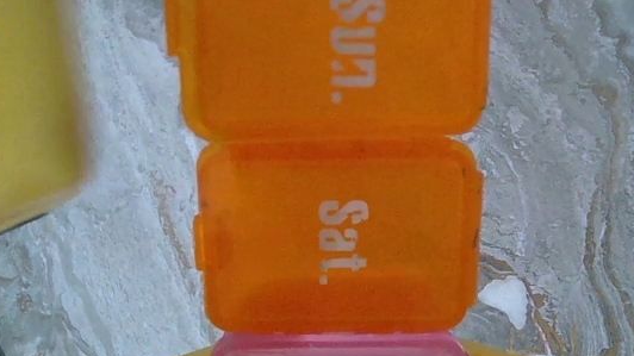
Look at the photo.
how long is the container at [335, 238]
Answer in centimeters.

Maybe 4.0 centimeters.

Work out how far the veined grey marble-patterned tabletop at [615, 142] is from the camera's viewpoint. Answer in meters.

Looks like 0.179 meters.

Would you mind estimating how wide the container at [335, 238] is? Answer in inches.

It measures about 1.1 inches.

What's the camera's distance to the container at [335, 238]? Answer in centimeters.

The depth is 6.6 centimeters.

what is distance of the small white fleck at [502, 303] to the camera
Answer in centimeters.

Its depth is about 19.6 centimeters.

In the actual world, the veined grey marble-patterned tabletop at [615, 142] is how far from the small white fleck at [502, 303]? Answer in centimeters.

approx 7.8 centimeters

